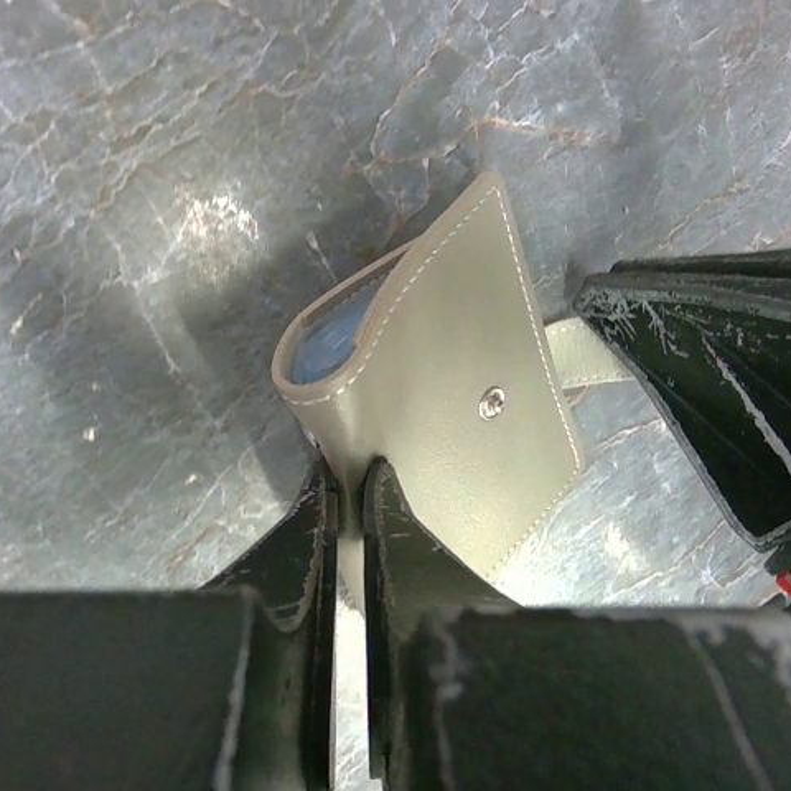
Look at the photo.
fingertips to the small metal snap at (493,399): 4.3 centimeters
